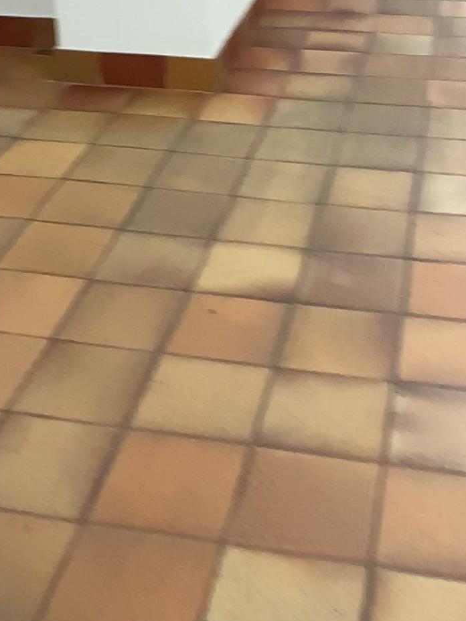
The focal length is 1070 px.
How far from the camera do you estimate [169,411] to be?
2.17 m

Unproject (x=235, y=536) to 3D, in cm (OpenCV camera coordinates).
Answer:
(0, 38, 188)

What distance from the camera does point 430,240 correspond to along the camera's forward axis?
2.73m

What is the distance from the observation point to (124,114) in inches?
135

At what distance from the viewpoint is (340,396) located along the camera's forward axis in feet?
7.24

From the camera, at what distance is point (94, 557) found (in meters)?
1.84

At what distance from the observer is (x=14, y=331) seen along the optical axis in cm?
240

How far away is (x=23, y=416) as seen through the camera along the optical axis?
2150 millimetres

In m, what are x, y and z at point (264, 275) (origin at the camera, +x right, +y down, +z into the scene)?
(0.08, -0.08, 2.60)

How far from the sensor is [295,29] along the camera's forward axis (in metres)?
4.16

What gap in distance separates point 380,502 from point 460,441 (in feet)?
0.77

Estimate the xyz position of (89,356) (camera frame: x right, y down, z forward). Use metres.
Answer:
(-0.31, 0.10, 2.32)

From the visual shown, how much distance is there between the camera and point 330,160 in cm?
313
